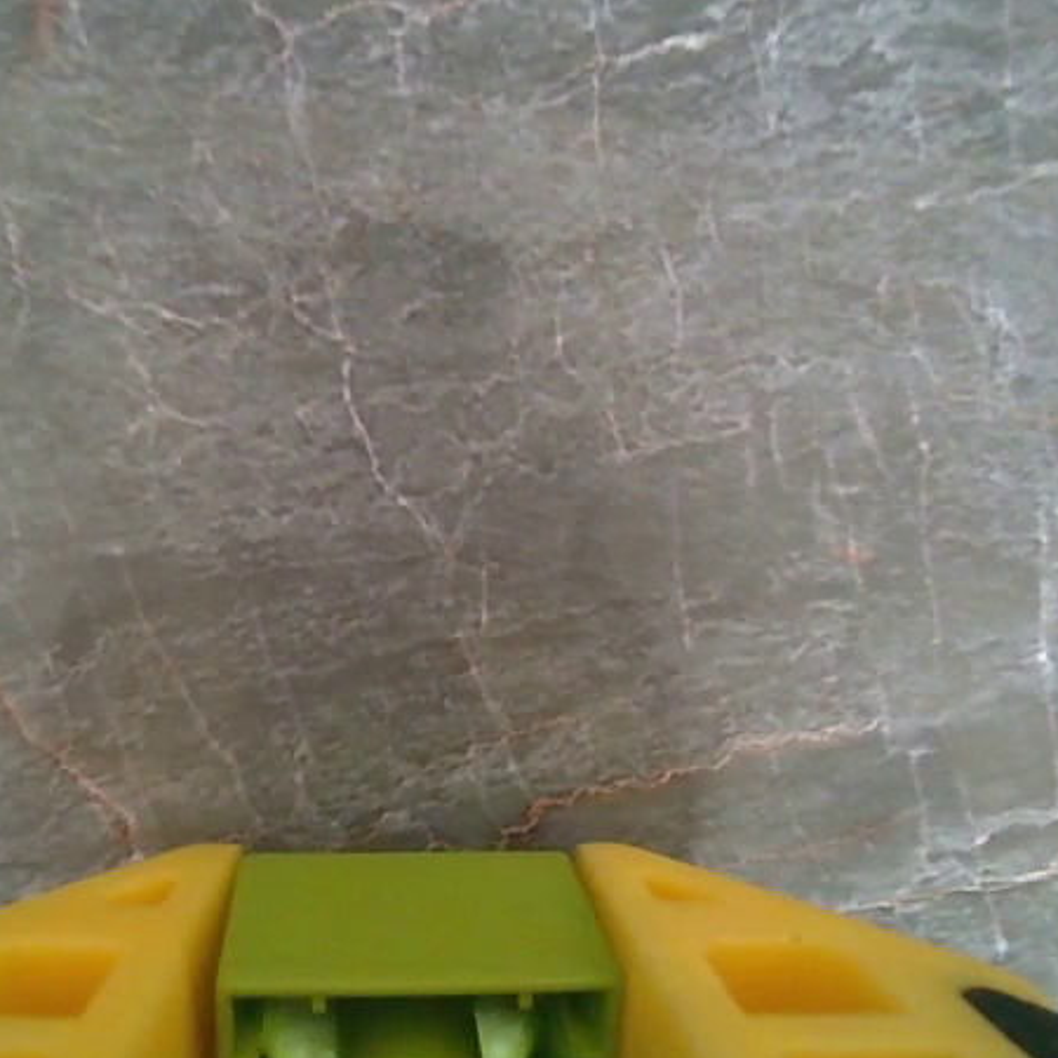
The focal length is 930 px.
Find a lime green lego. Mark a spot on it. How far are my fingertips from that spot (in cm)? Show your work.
Where the fingertips would meet: pixel (407, 887), depth ≈ 9.4 cm
Lime green lego: pixel (424, 979), depth ≈ 7.2 cm
Forward = object depth − fingertip depth = 7.2 − 9.4 = -2.2 cm
Right of the fingertips ≈ 0.1 cm
Down from the fingertips ≈ -0.1 cm
Total distance = √(forward² + right² + down²) = √((-2.2)² + 0.1² + (-0.1)²) = 2.2 cm
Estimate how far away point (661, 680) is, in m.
0.091
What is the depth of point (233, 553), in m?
0.086
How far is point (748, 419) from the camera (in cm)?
8.6
